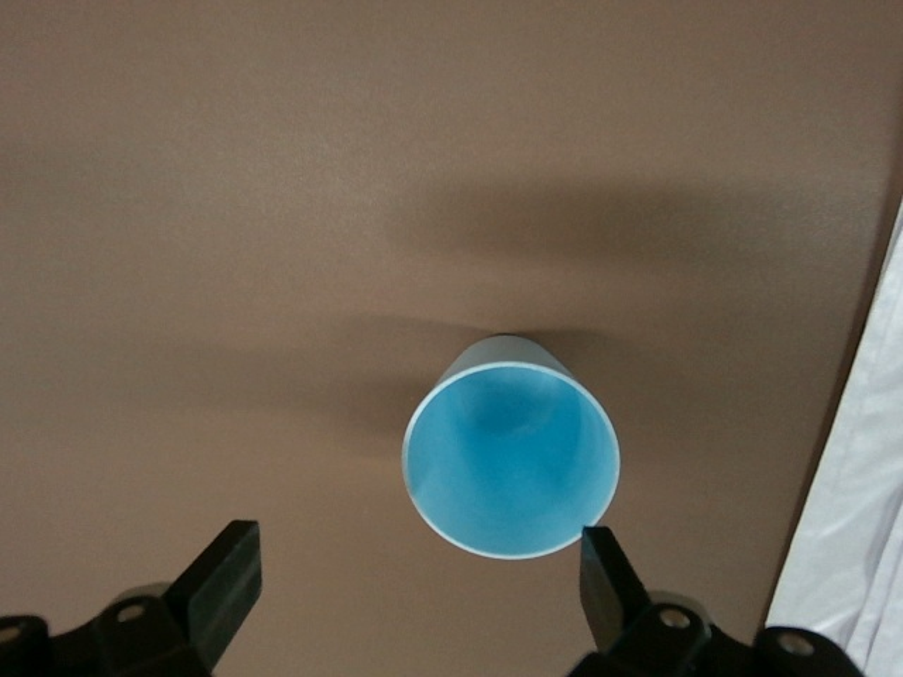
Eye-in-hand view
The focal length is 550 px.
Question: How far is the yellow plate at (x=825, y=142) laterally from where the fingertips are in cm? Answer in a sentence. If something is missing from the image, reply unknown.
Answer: unknown

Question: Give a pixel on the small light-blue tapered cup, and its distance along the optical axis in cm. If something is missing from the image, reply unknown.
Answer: (x=511, y=460), 26.1 cm

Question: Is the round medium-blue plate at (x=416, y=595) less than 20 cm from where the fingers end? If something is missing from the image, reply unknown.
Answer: unknown

